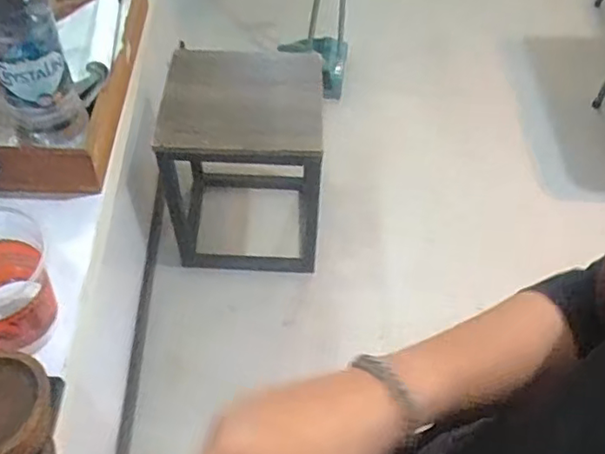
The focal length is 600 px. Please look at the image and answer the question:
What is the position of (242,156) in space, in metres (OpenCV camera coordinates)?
(-0.125, -0.146, 1.246)

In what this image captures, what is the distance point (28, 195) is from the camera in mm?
575

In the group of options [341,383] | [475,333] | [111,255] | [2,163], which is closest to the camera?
[341,383]

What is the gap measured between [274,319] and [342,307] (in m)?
0.238

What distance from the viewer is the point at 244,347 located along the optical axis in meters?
1.713

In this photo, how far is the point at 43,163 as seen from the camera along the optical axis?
56.8 cm

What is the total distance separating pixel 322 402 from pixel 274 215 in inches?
59.37

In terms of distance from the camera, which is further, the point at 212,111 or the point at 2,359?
the point at 212,111

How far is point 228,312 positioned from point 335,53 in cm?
108.7

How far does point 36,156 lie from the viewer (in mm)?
564

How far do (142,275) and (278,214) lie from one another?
0.457m

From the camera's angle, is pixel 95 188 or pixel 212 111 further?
pixel 212 111

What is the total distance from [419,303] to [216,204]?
69.3cm

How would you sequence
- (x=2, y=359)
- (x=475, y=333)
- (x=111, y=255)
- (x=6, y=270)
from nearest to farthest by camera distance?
(x=475, y=333), (x=2, y=359), (x=6, y=270), (x=111, y=255)

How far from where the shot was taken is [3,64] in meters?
0.489

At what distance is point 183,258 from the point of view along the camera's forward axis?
1.565 meters

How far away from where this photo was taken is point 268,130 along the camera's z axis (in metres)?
1.277

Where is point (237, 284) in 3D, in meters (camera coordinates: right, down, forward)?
(-0.175, 0.156, 1.630)

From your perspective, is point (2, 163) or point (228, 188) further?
point (228, 188)

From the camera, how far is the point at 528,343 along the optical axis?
0.360 m

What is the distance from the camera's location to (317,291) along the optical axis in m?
1.708

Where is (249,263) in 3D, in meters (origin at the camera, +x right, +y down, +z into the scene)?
(-0.140, 0.098, 1.603)

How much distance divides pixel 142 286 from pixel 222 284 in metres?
0.208
